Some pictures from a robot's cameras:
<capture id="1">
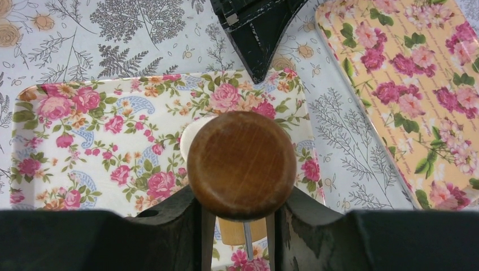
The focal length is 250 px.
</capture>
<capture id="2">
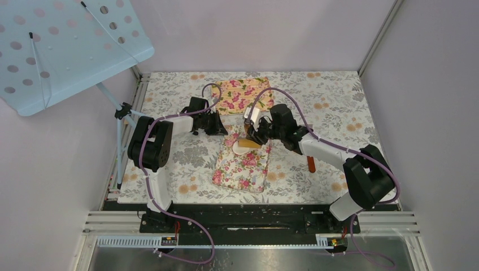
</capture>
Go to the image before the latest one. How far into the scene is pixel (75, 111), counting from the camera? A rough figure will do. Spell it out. twenty-five centimetres
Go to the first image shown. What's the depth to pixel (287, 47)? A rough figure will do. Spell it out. thirty centimetres
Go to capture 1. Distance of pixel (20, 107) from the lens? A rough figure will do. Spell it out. twenty-four centimetres
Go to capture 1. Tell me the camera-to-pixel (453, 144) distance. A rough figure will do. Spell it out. thirty-one centimetres
